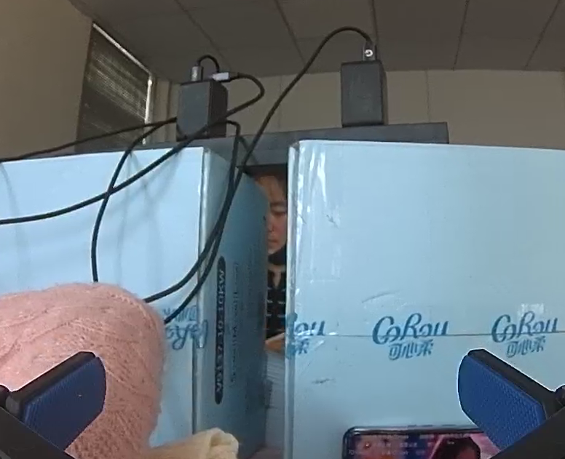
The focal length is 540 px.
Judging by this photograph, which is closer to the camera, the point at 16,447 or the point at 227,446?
the point at 16,447

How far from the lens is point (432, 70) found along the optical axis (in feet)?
13.375

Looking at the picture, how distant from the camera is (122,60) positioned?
3877 millimetres

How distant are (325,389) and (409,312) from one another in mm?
79

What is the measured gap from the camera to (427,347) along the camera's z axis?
1.190 feet

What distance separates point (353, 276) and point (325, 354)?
0.187 ft

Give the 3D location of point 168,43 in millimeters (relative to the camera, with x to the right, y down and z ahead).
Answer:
(-835, -1362, 3761)

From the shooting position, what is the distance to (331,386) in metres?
0.363

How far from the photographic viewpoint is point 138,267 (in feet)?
1.332

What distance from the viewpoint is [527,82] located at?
3890mm

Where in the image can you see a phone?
[391,458]

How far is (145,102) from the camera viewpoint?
13.981ft

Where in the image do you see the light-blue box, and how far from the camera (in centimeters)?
(536, 247), 36.8 centimeters

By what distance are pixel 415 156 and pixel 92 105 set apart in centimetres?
349.9

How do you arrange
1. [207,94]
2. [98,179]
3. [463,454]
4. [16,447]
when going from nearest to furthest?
[16,447] → [463,454] → [98,179] → [207,94]

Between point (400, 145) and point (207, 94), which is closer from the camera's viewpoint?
point (400, 145)

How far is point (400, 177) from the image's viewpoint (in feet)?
1.244

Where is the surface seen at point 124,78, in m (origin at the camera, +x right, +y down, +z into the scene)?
(-1.205, -1.143, 3.908)

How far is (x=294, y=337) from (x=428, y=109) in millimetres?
3967
